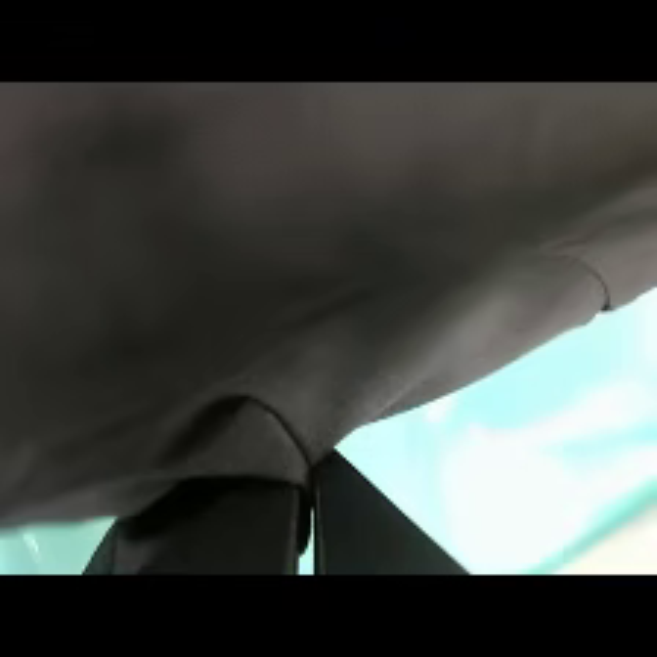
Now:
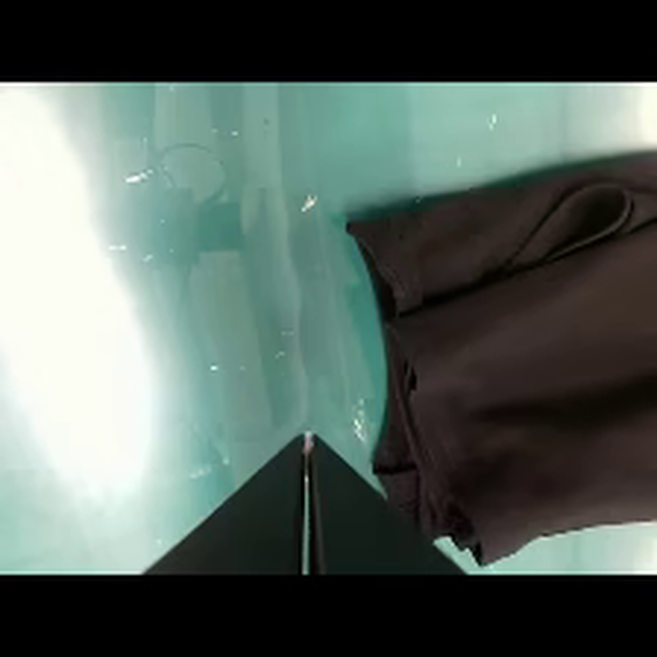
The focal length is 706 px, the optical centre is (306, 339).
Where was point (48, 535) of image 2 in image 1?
out of view
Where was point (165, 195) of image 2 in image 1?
out of view
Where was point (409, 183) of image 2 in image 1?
out of view
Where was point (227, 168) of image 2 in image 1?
out of view
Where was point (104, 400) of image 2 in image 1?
out of view
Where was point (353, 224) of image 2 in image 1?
out of view
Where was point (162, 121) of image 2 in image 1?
out of view
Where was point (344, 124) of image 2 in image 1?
out of view
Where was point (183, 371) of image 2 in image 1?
out of view
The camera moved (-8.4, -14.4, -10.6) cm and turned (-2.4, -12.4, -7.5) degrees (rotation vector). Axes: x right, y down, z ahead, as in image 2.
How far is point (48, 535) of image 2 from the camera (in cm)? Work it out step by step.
In image 1: out of view, so can't triangulate
Estimated depth ~ 36.2 cm
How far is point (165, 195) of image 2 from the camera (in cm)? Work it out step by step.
In image 1: out of view, so can't triangulate
Estimated depth ~ 32.3 cm
